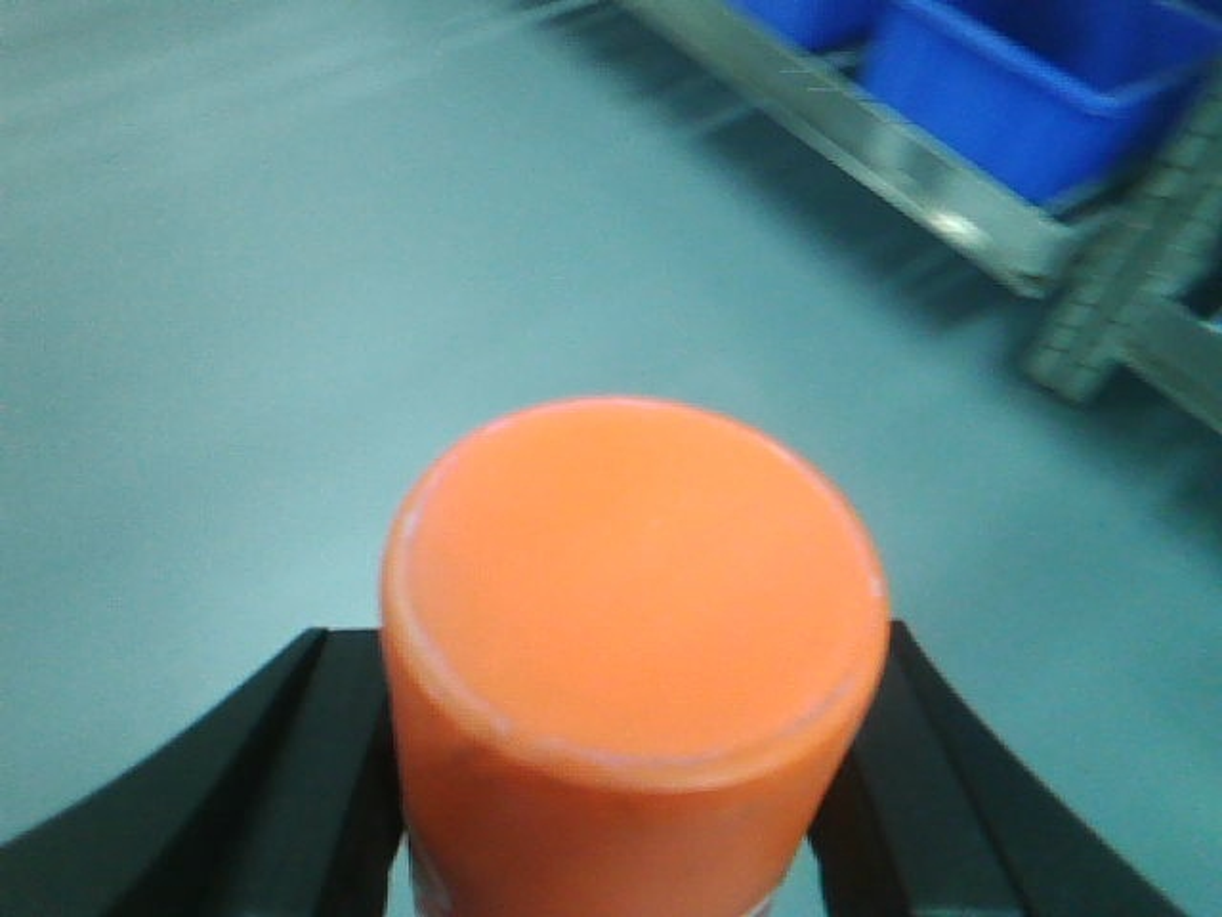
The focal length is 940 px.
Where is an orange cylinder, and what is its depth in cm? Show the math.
Position in the image: (634, 600)
Edge pixels: (384, 657), (883, 657)
Size in pixels = 883 - 384 = 499 px
True size ≈ 4.2 cm
Depth = focal length * true size / size in pixels = 940 * 4.2 / 499 = 7.9 cm
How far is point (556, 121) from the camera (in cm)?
213.0
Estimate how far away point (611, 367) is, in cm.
141.6
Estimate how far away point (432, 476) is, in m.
0.09
